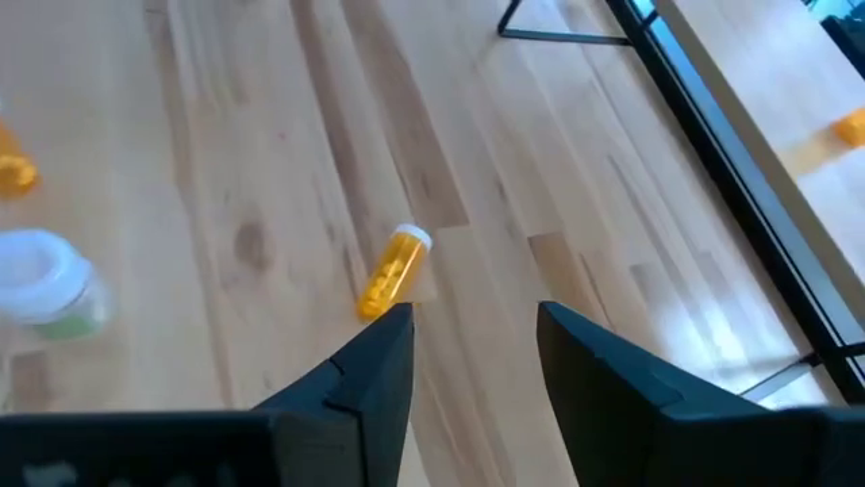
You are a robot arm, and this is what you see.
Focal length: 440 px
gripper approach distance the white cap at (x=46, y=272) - 5.8 cm
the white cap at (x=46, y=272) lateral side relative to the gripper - left
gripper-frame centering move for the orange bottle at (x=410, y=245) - 3.1 cm to the left and 4.4 cm down
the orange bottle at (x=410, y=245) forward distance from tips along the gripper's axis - 16.8 cm
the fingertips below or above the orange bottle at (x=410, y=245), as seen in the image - below
